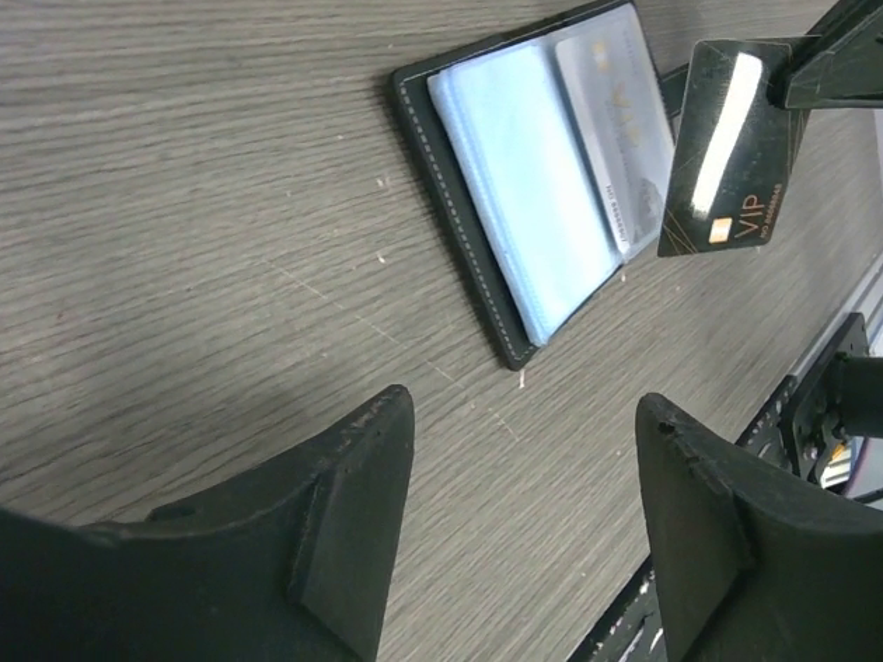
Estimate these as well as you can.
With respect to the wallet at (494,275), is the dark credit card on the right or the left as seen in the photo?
right
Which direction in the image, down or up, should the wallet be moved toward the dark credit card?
up
